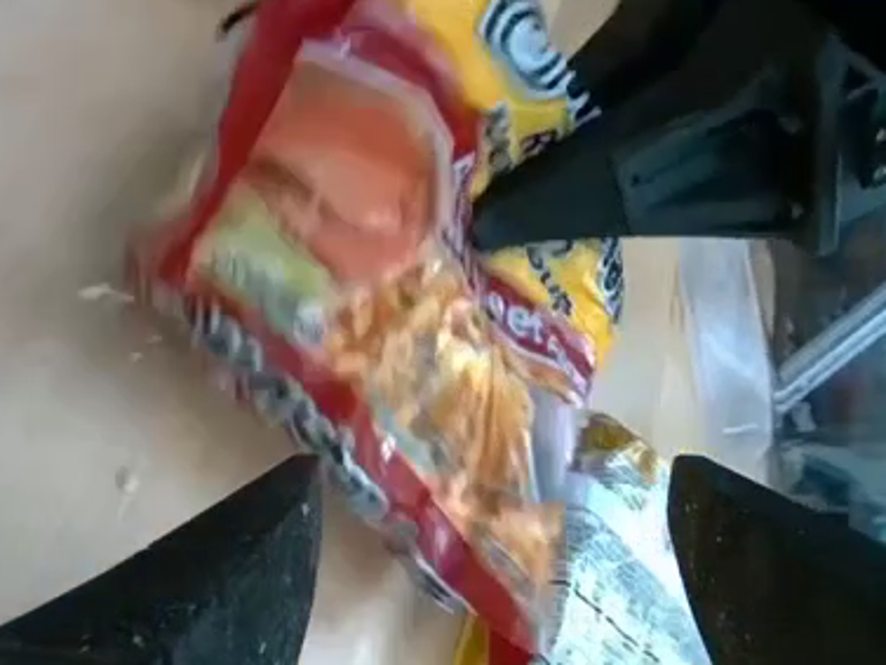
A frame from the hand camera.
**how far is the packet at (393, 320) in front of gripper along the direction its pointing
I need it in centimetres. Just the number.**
3.8

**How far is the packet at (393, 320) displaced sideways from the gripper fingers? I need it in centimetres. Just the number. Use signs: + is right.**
-1.6

